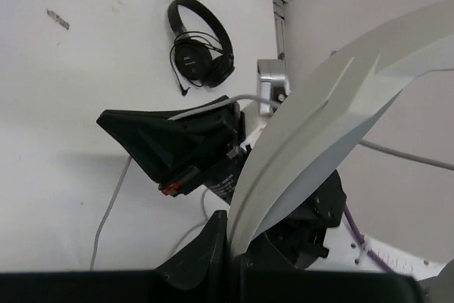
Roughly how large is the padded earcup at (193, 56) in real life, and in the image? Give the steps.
True span ~ 7.0 cm
Endpoints: (193, 40), (193, 80)
Span in pixels = 80 - 40 = 40 px
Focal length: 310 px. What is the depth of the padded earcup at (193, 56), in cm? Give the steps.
Distance = focal length * true span / span in pixels = 310 * 7.0 / 40 = 54.2 cm
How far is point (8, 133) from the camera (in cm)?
37.7
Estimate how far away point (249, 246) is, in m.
0.097
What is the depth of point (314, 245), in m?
0.346
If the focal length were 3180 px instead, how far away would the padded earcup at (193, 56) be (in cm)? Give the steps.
Distance = focal length * true span / span in pixels = 3180 * 7.0 / 40 = 556.5 cm
